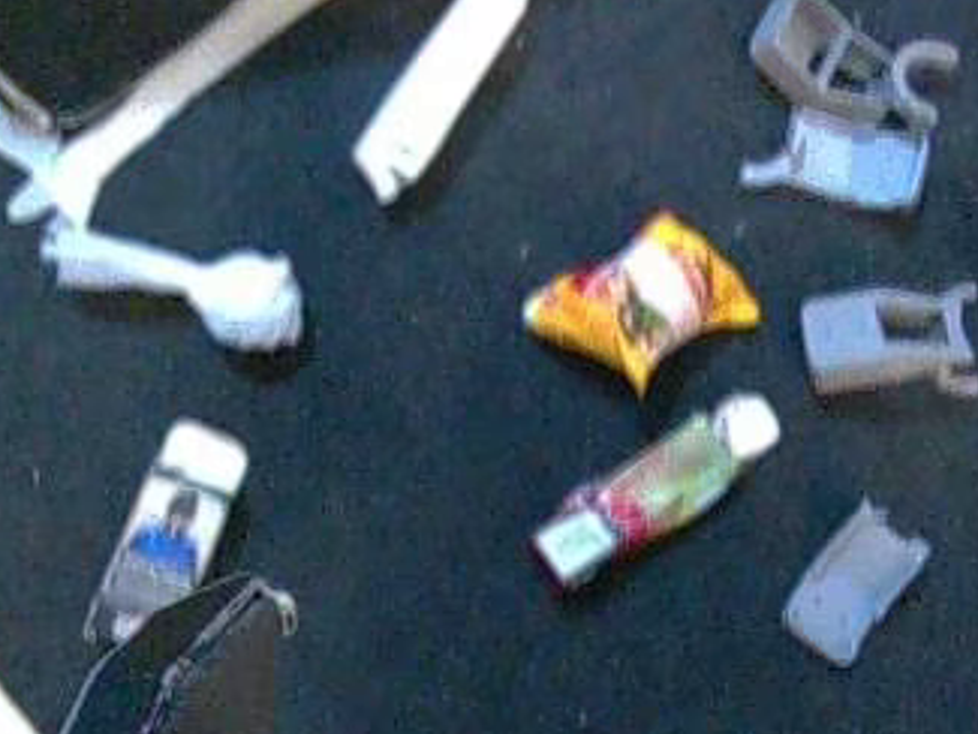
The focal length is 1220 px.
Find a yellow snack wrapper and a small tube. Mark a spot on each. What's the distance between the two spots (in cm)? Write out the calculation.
Yellow snack wrapper: pixel (639, 299), depth ≈ 67.2 cm
Small tube: pixel (654, 494), depth ≈ 68.3 cm
Difference across the image ≈ 10.9 cm
Depth difference = 68.3 - 67.2 = 1.1 cm
Straight-line distance = √(difference across the image² + depth difference²) = √(10.9² + 1.1²) = 11.0 cm
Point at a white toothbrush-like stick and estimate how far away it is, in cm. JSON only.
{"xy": [446, 73], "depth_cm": 68.7}
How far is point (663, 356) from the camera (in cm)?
71.3
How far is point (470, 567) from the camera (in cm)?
68.6
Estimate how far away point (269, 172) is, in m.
0.696
